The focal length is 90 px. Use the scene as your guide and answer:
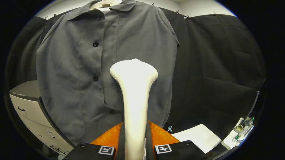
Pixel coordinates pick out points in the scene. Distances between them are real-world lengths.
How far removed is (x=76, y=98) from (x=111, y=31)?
0.767 ft

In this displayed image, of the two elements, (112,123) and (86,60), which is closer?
(86,60)

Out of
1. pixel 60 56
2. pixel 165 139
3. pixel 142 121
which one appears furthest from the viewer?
pixel 60 56

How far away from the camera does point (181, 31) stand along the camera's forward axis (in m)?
0.92

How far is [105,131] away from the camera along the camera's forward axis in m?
0.22

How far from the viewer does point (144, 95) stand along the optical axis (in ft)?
0.47

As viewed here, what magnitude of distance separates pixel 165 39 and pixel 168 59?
0.07 m

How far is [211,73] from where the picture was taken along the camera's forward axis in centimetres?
78.8

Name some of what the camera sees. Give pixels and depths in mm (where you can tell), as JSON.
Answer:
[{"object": "pale hanger", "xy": [107, 0]}, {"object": "drawer cabinet", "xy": [30, 107]}, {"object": "garment steamer", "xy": [134, 93], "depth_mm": 139}, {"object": "white board", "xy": [196, 138], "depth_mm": 461}, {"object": "shirt", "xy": [105, 65], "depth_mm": 209}]

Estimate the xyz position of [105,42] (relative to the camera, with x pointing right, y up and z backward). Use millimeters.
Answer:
(-92, 116, -204)

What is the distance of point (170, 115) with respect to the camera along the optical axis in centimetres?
115.9

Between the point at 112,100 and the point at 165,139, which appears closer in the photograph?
the point at 165,139

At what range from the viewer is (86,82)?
0.20m

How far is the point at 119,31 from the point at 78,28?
0.14 metres

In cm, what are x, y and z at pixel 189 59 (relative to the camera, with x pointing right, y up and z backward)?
(58.2, 30.5, -100.9)

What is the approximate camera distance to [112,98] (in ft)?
0.71

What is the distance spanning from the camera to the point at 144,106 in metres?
0.14

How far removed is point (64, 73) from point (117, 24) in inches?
8.76
